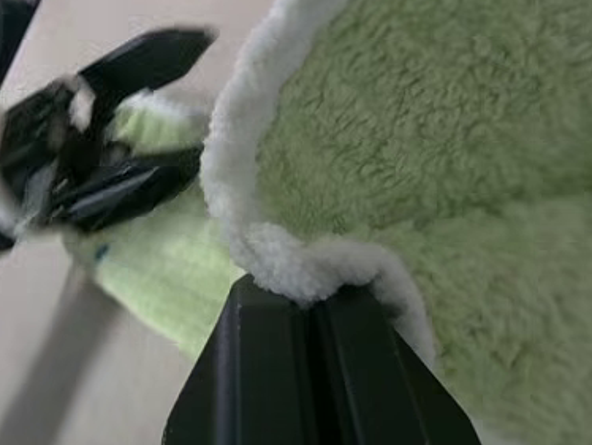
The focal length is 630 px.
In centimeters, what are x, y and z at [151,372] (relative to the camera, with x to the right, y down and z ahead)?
(-6.9, 7.1, 29.0)

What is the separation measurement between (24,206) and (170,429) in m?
0.245

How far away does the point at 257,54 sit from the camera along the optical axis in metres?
0.088

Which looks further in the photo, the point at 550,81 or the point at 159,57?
the point at 159,57

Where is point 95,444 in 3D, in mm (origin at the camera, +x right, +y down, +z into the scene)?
(-98, 109, 296)

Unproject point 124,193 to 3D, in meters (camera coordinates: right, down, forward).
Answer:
(-0.081, -0.013, 0.287)

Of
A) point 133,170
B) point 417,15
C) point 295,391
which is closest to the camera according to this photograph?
point 295,391

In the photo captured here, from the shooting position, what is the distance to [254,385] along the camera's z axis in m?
0.065

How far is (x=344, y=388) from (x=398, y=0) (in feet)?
0.197

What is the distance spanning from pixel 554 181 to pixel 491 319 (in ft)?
0.094

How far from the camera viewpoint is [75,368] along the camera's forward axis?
0.332 meters

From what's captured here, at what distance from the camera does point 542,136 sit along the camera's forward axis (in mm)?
112

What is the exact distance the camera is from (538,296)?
105mm

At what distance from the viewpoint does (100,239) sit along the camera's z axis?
33.8 cm

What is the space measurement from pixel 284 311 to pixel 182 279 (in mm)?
209

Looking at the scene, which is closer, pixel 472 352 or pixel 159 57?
pixel 472 352

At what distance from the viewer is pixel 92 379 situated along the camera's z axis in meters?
0.317

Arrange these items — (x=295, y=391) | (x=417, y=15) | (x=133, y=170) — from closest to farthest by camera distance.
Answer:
(x=295, y=391), (x=417, y=15), (x=133, y=170)

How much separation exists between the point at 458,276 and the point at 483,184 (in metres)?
0.018

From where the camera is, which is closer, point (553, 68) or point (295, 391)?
point (295, 391)

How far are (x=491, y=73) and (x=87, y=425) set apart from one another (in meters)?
0.273

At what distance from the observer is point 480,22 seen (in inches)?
4.02

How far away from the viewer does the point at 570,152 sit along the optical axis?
0.372 ft
